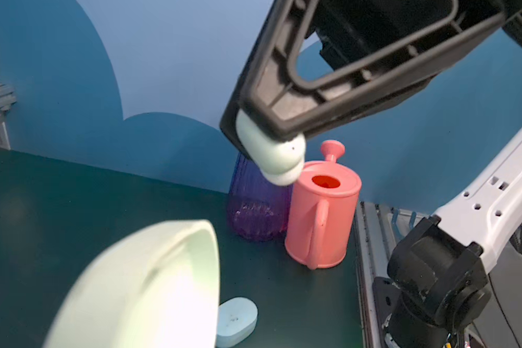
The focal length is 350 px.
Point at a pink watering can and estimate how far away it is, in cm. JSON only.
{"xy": [329, 184], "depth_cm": 50.0}
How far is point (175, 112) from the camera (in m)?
0.647
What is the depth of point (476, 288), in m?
0.331
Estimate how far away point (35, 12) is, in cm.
57.9
